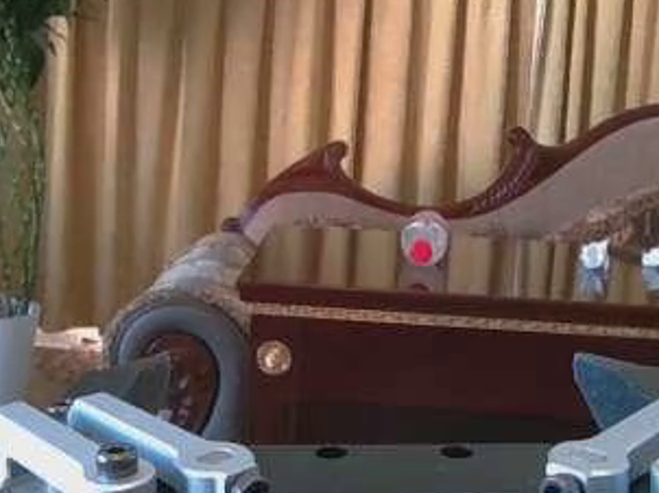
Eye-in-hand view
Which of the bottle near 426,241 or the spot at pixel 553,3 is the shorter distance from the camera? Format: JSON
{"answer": "bottle near 426,241"}
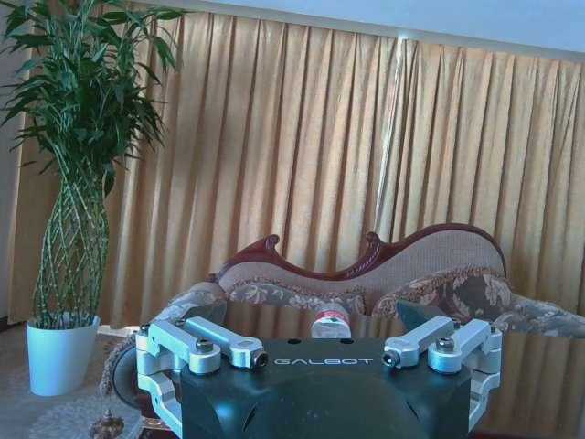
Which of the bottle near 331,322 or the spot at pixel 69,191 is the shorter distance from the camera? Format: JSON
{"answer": "bottle near 331,322"}
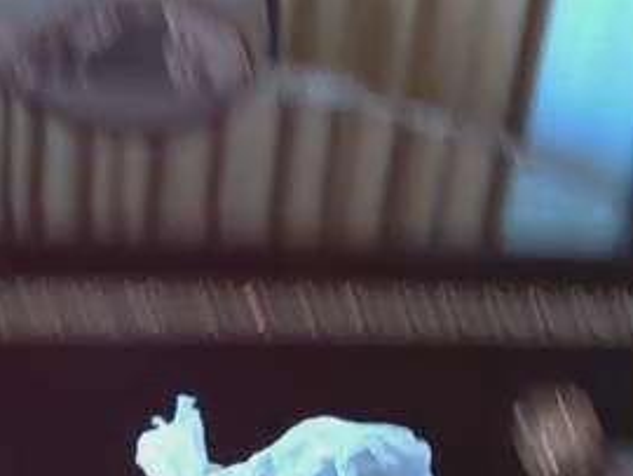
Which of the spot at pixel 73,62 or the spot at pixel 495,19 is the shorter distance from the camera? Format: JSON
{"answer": "spot at pixel 73,62"}
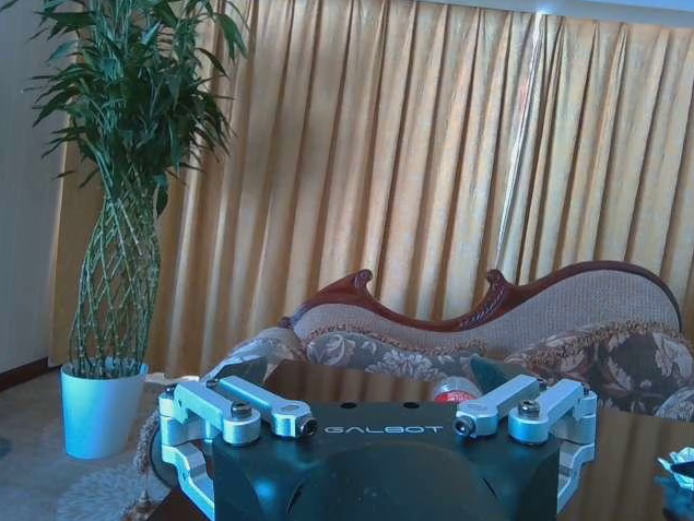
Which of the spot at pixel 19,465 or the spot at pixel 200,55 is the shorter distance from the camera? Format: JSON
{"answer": "spot at pixel 19,465"}
